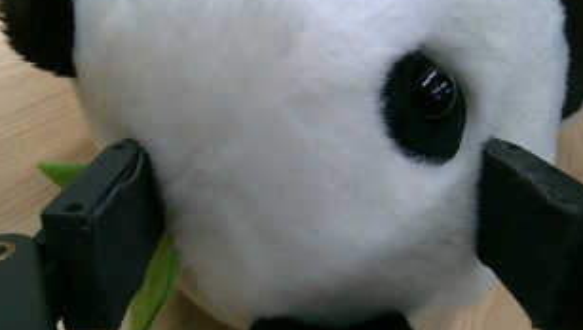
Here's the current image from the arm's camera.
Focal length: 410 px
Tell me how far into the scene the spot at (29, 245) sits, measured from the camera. 6.2 cm
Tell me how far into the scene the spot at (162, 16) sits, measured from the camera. 8.9 cm
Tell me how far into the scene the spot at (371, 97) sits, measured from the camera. 8.4 cm
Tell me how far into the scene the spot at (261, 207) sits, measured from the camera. 9.0 cm
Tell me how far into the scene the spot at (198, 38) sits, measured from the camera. 8.7 cm
